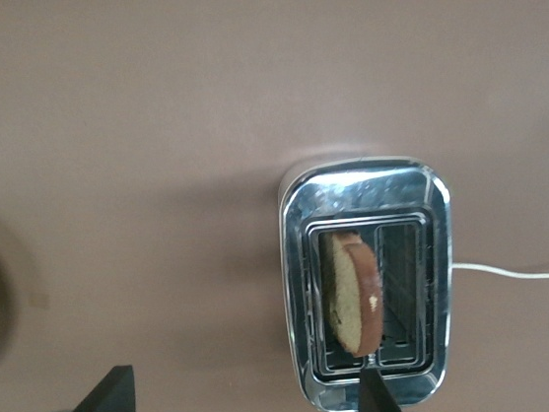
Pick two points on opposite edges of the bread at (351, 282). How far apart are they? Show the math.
Actual size: about 10.7 cm
Endpoints: (347, 232), (357, 355)
Size in the image = sqrt((357 - 347)^2 + (355 - 232)^2) = 123 px
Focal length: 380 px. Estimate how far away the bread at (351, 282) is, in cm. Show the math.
Depth = focal length * actual size / size in the image = 380 * 10.7 / 123 = 33.1 cm
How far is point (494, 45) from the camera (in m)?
0.475
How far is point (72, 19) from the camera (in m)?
0.466
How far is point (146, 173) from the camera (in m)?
0.509
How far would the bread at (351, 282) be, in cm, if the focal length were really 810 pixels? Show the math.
Depth = focal length * actual size / size in the image = 810 * 10.7 / 123 = 70.5 cm
